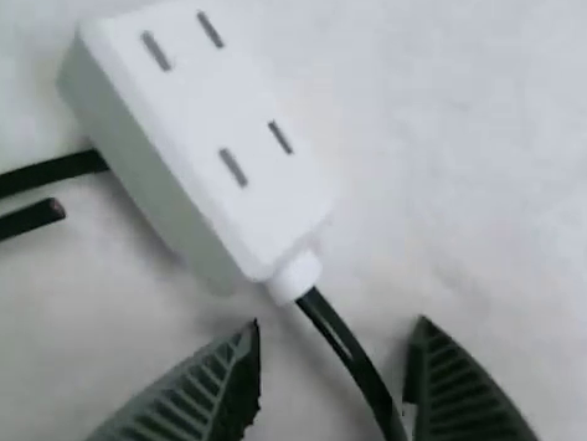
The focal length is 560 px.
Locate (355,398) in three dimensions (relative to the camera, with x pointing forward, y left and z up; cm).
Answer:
(12.6, -1.4, -4.0)

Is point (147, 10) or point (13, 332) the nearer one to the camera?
point (147, 10)

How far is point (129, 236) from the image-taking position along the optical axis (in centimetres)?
12.0

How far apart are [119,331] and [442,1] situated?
9.8 cm

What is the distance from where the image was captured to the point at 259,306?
0.123 metres

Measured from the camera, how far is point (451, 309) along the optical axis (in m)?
0.124

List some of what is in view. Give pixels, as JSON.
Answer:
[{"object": "black cord", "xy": [361, 374]}, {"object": "white outlet block", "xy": [207, 126]}]

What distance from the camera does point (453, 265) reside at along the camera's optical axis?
0.405 ft

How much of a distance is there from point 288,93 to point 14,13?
0.188 ft

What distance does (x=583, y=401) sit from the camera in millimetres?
128

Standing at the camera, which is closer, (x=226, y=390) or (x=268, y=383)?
(x=226, y=390)

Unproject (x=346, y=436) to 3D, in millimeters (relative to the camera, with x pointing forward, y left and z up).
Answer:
(127, -12, -49)

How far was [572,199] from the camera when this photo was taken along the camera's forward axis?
0.123 meters

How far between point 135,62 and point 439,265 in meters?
0.075

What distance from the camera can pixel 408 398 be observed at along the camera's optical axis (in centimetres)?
11.7

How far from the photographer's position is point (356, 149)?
12.0 centimetres

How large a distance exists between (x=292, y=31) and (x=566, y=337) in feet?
0.296
